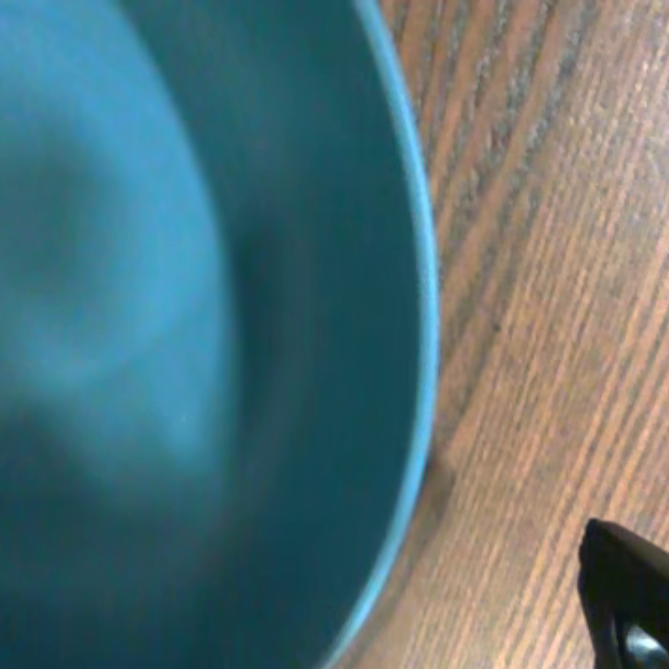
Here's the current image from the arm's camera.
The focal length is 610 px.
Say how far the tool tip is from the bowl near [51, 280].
approx 8.0 centimetres
